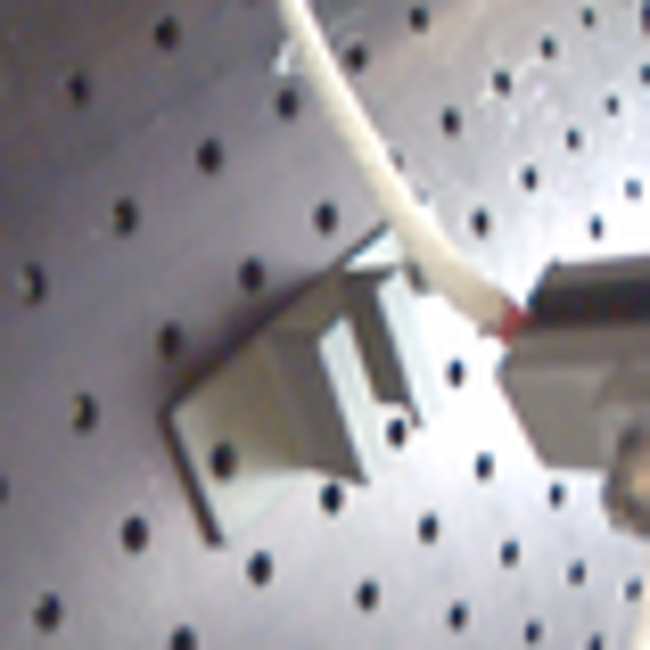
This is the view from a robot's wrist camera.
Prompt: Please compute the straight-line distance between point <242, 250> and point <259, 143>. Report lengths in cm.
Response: Straight line: 2.1 centimetres.

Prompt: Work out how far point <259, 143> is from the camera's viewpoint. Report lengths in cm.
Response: Looks like 21.8 centimetres.

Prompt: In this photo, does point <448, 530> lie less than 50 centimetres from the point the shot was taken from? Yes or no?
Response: Yes

